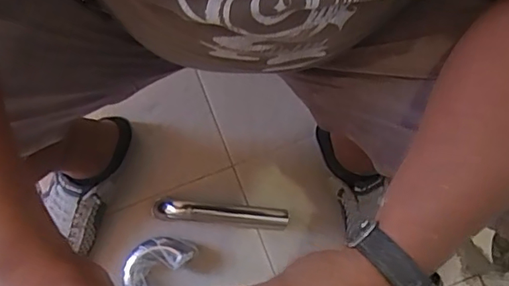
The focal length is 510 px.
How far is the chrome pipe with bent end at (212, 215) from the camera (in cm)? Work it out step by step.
Opposite edges: (153, 208), (289, 219)
Real size: about 21.3 cm
Apparent size = sqrt((289 - 153)^2 + (219 - 208)^2) = 136 px
Depth = focal length * real size / apparent size = 510 * 21.3 / 136 = 79.9 cm
